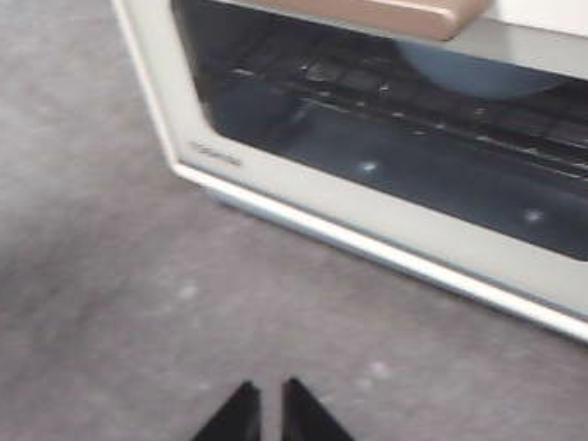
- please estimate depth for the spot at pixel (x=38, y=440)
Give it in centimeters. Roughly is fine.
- 39 cm
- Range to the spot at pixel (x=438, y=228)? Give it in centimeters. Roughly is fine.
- 37 cm
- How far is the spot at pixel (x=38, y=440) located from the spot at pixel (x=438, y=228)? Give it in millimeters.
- 224 mm
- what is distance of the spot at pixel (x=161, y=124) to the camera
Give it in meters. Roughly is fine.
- 0.45 m
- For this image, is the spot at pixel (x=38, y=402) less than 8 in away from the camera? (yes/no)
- no
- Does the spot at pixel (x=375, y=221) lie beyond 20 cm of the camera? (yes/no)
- yes
